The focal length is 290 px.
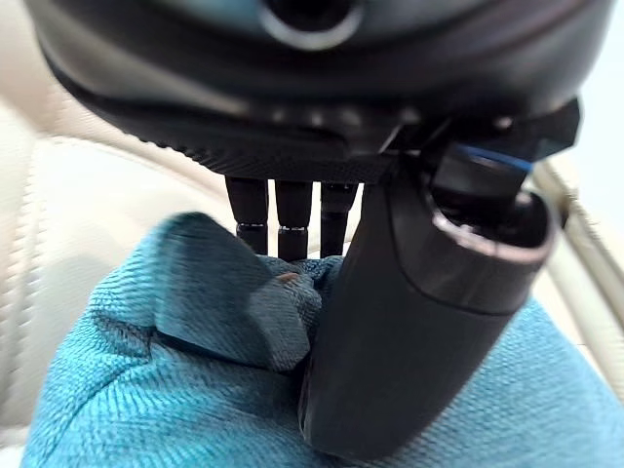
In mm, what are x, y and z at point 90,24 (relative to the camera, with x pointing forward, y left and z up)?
(38, 32, 30)

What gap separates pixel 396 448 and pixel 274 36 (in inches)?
3.23

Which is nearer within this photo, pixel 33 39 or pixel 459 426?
pixel 459 426

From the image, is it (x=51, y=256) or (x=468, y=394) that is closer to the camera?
(x=468, y=394)

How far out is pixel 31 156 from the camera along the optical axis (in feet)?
0.477

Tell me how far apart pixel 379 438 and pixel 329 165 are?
60 millimetres

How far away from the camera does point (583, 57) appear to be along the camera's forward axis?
4.1 centimetres

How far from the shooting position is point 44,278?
135mm

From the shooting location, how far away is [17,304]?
12.5cm

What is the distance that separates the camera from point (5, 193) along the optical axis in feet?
0.433

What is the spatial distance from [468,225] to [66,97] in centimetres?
22.8

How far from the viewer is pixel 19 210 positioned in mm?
135

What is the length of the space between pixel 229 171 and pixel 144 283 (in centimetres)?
3.1

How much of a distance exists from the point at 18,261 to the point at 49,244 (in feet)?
0.048

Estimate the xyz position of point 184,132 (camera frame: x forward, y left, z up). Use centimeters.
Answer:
(5.2, 2.5, 2.1)

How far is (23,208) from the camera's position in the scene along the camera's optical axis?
137 mm

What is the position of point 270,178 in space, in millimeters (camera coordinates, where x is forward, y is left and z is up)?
(73, 14, 18)

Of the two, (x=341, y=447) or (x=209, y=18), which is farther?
(x=341, y=447)

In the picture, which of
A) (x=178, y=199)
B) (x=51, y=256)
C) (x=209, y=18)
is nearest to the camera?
(x=209, y=18)

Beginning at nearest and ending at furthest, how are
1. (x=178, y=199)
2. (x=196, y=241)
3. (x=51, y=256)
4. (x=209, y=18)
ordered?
(x=209, y=18)
(x=196, y=241)
(x=51, y=256)
(x=178, y=199)

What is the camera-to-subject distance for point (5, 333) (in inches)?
4.70

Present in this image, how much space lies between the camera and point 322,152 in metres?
0.055

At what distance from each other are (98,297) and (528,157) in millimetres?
89
